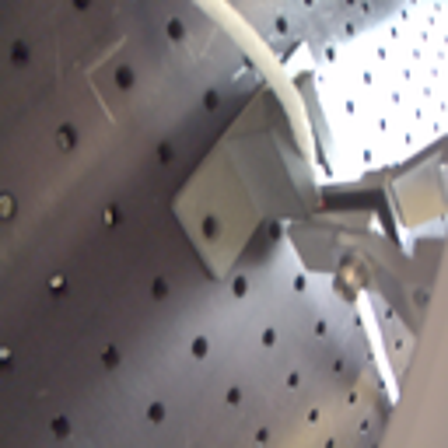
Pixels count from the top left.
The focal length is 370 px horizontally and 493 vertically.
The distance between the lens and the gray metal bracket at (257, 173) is 132 mm.
